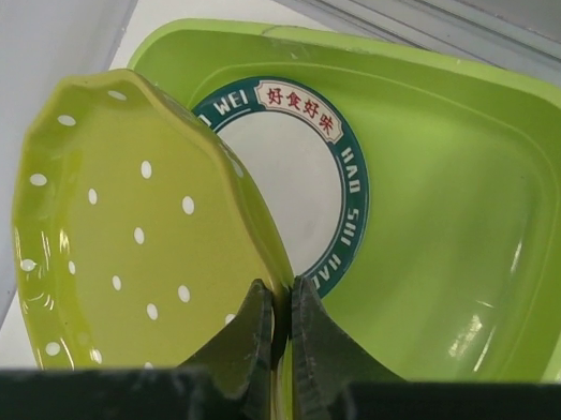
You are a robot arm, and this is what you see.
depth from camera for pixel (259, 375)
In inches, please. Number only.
3.0
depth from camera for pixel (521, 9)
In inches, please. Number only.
12.3
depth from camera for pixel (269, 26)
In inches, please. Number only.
12.6
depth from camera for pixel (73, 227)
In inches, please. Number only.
8.6
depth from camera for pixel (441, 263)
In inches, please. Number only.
13.1
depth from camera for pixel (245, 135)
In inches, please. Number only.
16.1
